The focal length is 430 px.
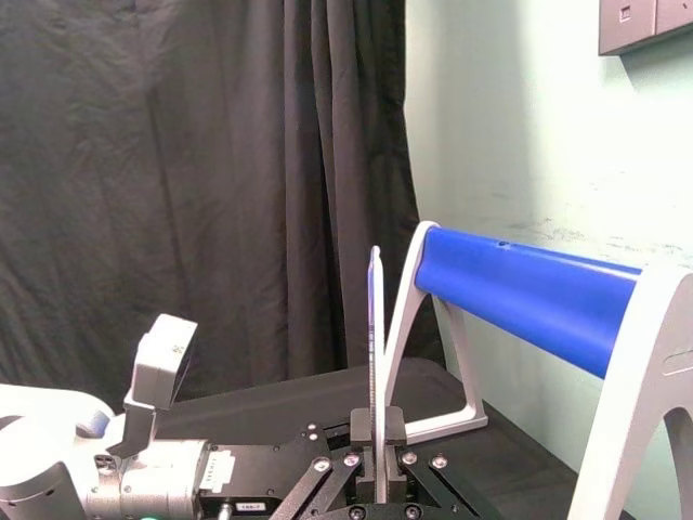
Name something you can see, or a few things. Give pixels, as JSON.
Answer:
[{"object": "thermometer", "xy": [375, 336]}]

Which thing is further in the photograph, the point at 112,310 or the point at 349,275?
the point at 112,310

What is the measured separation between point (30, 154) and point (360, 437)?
1341mm

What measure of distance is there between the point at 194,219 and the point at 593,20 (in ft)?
3.164

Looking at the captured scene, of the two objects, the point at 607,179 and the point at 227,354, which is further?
the point at 227,354

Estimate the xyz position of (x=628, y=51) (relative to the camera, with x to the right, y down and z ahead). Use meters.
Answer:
(0.393, -0.305, 0.598)

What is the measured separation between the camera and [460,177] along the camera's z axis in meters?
1.071

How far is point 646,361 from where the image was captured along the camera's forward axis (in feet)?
0.733

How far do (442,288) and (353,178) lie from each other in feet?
1.565

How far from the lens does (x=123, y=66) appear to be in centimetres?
107.0

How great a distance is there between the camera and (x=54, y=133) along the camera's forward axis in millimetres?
1109

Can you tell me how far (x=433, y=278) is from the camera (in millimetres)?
451

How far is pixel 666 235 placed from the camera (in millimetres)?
595

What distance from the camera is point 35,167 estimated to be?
1.126 m

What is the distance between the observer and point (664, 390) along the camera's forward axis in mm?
231

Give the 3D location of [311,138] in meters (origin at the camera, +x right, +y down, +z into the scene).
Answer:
(-0.088, -0.289, 0.956)

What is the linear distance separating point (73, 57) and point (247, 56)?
1.475 feet

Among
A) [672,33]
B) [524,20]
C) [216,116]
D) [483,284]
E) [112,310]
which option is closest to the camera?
[483,284]
